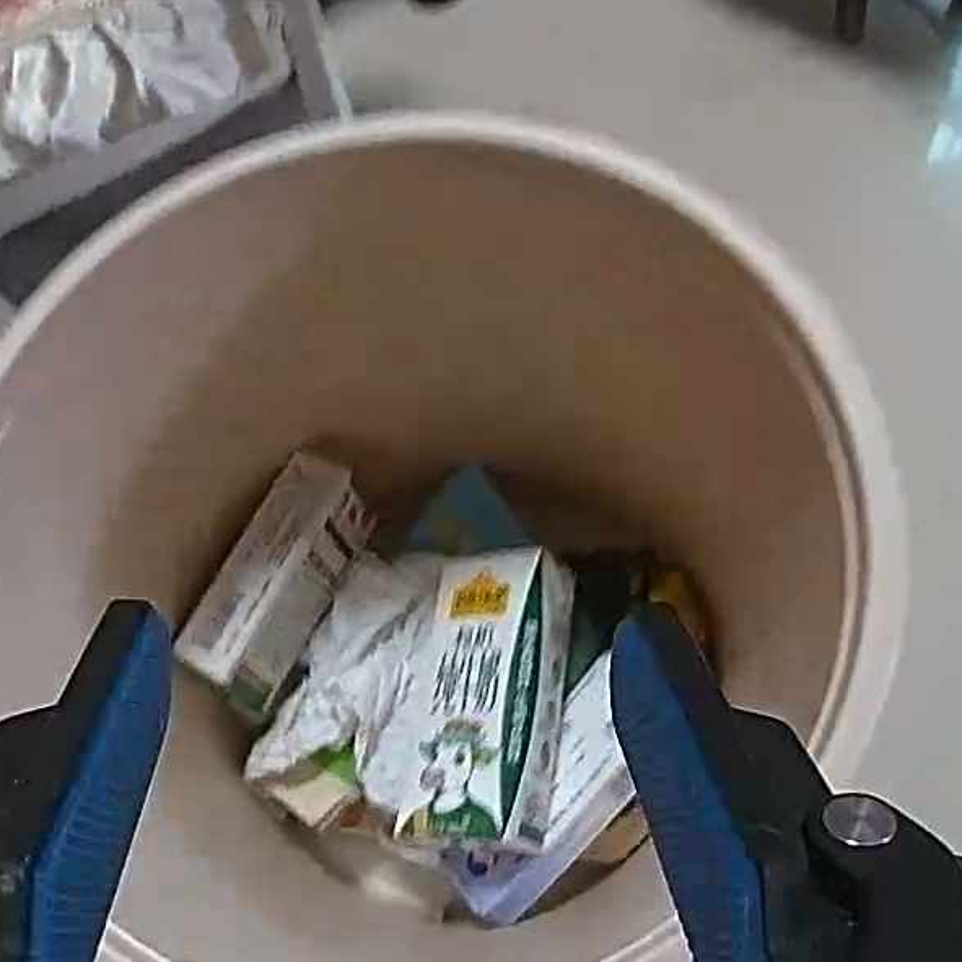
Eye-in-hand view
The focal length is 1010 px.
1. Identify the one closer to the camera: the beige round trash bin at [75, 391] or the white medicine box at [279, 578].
the beige round trash bin
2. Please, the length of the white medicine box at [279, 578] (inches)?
4.2 inches
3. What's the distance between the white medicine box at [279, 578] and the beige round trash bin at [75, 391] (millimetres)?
132 millimetres
